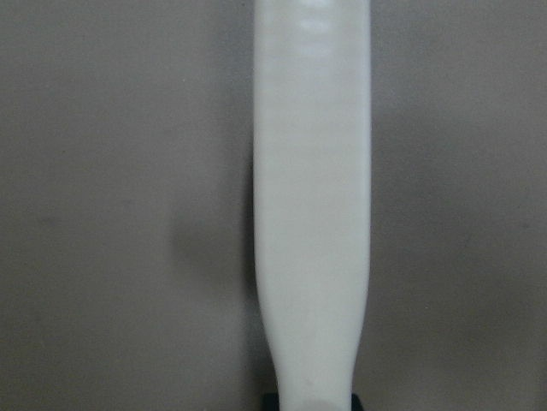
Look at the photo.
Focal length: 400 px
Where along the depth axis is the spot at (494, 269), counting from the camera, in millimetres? roughly 221 mm
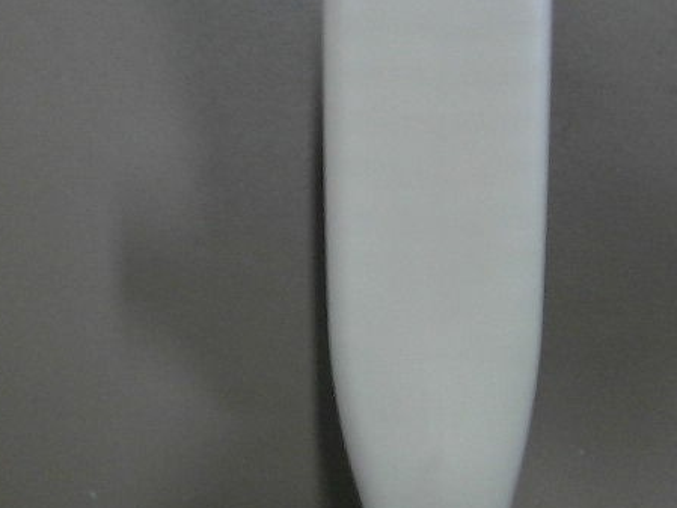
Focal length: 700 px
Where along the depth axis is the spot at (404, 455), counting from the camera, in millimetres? roughly 121 mm
